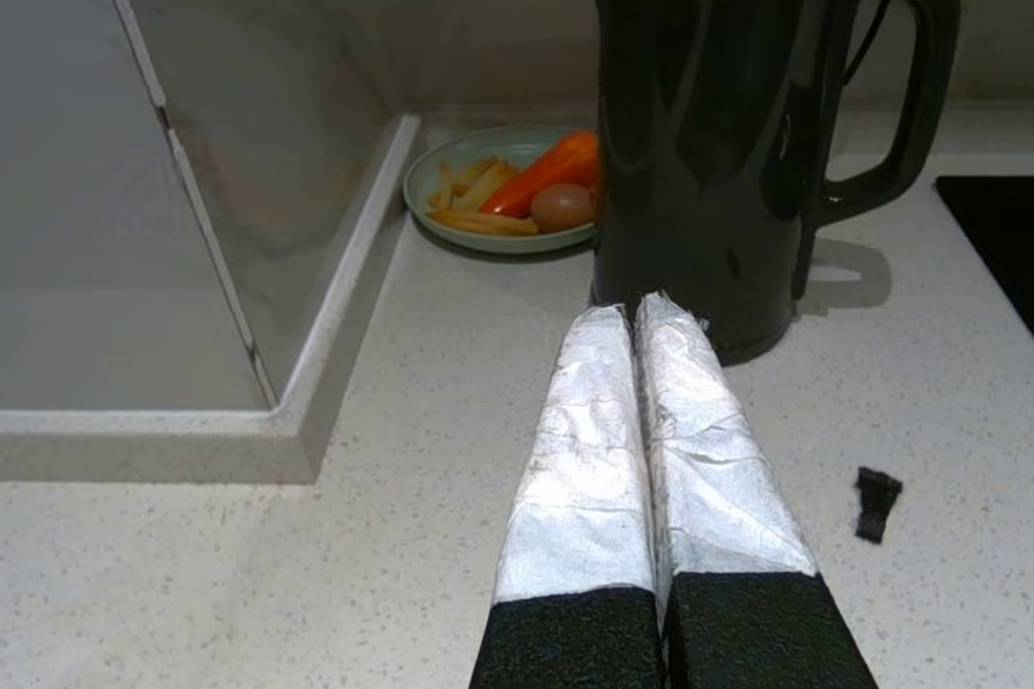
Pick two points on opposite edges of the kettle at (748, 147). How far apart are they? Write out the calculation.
True size ≈ 18.5 cm
Opposite edges: (599, 147), (930, 147)
Size in the image = 930 - 599 = 331 px
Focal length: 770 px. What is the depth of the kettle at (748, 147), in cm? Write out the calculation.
Depth = focal length * true size / size in the image = 770 * 18.5 / 331 = 43.0 cm
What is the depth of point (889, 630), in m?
0.362
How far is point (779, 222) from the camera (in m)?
0.444
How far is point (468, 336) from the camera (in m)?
0.532
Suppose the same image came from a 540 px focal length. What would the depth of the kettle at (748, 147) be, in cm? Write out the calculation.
Depth = focal length * true size / size in the image = 540 * 18.5 / 331 = 30.2 cm
